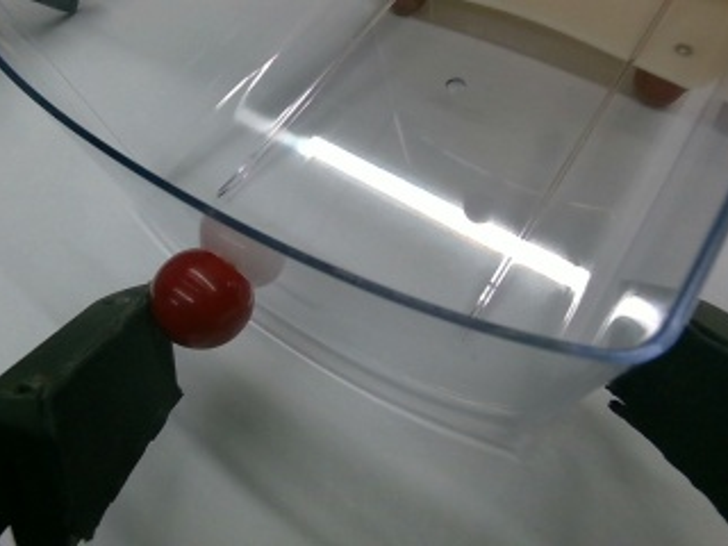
how far past point 335,483 is point 433,260, depth-wise
~1.1 in
whats closer to the camera point 42,112 or point 490,194
point 490,194
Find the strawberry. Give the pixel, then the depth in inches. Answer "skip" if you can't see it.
skip
What's the camera's distance to the small red knob? Answer "skip" if you can't see it.
~3.0 in
